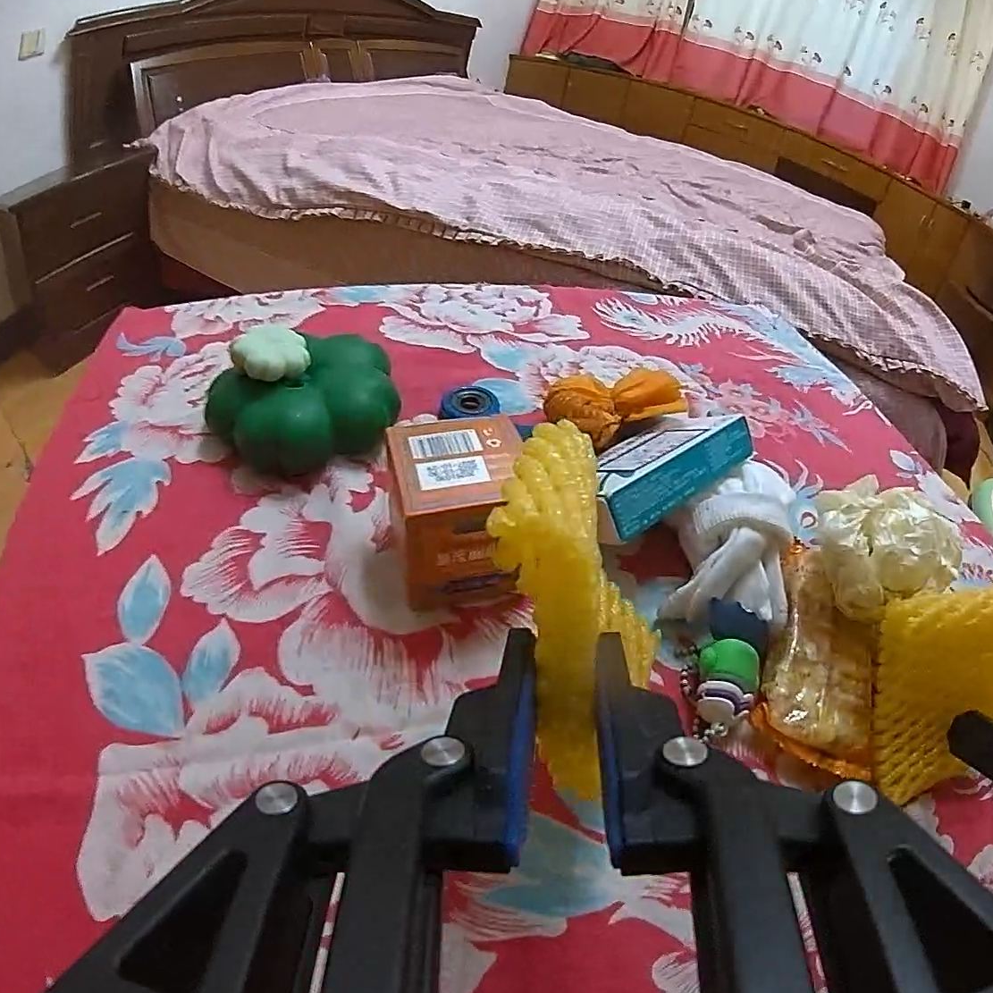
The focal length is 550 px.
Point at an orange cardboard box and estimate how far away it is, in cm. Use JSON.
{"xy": [451, 468], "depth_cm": 16.6}
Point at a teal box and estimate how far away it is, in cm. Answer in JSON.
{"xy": [650, 473], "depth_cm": 19.4}
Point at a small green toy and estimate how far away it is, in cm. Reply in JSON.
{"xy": [298, 399], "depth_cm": 20.9}
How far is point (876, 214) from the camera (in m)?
2.28
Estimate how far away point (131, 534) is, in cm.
17.4
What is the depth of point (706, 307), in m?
0.45
